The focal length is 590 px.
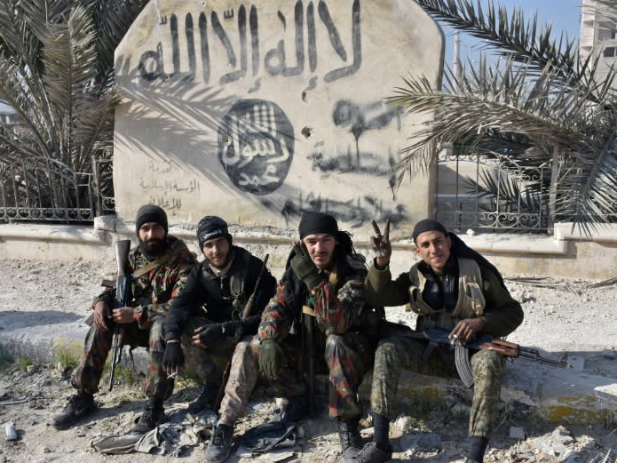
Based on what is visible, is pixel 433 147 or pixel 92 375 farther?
pixel 433 147

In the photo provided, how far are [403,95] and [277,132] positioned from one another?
1354mm

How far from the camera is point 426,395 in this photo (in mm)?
3118

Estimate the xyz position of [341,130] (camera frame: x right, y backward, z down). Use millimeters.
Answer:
(310, -5617, -955)

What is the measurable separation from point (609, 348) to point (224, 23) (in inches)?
175

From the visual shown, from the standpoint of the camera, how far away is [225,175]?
6.09 m

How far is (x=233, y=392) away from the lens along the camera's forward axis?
2850 mm

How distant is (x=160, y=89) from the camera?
20.3 feet

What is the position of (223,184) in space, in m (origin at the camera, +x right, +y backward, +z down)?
(-0.88, -6.12, -0.48)

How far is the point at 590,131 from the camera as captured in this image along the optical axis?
5255mm

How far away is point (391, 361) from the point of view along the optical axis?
2.74 m

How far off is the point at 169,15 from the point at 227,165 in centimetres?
163

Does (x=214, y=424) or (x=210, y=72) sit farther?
(x=210, y=72)

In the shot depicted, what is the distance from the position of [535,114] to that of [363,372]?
3246 millimetres

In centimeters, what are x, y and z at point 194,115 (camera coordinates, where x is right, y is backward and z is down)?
(-117, -611, -119)

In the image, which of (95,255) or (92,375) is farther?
(95,255)

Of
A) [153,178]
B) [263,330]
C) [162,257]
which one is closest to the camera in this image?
[263,330]

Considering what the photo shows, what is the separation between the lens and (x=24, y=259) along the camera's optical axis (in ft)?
22.7

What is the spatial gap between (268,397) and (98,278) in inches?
137

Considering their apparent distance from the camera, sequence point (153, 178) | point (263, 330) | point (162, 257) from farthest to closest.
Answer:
1. point (153, 178)
2. point (162, 257)
3. point (263, 330)

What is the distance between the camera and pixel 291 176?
5866 mm

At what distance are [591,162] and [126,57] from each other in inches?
182

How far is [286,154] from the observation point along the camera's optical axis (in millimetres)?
5846
